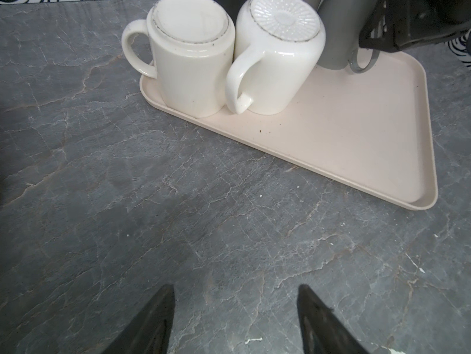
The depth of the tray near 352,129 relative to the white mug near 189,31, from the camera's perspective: farther.
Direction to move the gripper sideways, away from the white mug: right.
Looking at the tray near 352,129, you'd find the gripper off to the left in this shot.
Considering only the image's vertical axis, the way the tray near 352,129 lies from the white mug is down.
